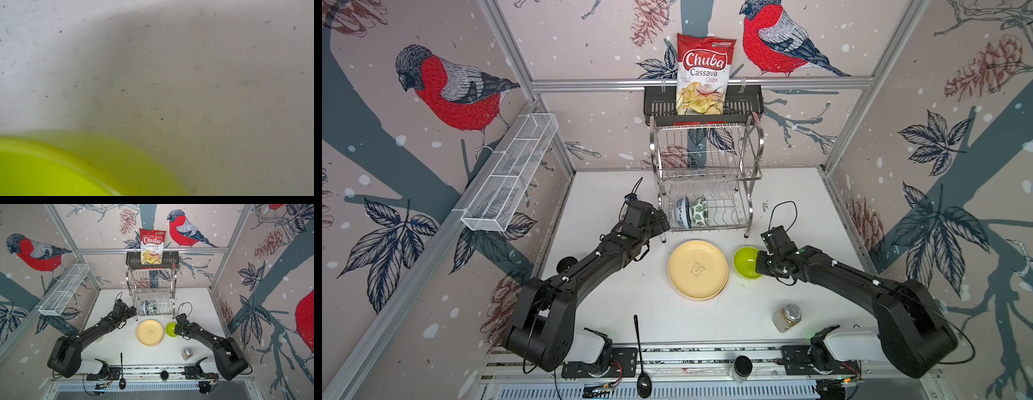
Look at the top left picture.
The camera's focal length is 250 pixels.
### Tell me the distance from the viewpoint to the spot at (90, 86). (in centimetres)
13.8 centimetres.

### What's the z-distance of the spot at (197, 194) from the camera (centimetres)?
12.0 centimetres.

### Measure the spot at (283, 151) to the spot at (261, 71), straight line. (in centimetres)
3.4 centimetres.

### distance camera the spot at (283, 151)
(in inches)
4.1 inches.

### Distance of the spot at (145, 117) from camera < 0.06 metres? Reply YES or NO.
NO.

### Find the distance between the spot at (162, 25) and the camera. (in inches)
4.8 inches.

